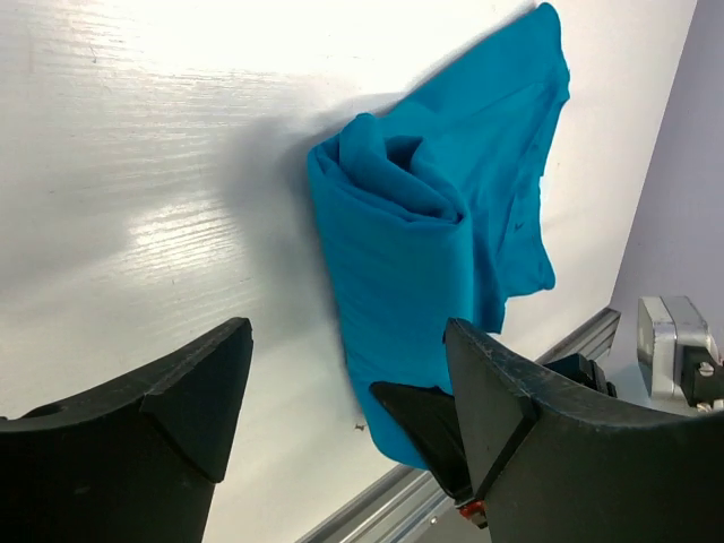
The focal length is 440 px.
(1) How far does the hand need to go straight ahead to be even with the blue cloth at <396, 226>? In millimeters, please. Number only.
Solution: 62
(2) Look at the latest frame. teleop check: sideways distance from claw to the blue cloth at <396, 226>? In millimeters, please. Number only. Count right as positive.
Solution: +20
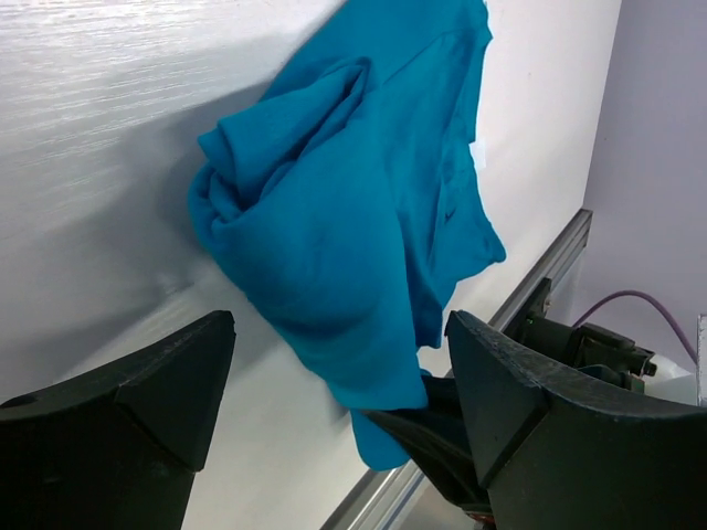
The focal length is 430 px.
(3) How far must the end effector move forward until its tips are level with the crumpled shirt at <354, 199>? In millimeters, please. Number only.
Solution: 35
